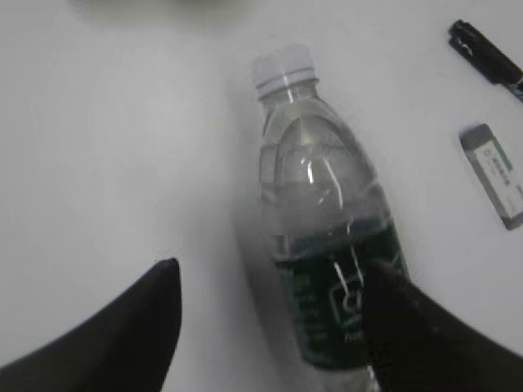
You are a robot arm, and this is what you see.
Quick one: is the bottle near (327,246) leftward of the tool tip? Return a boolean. false
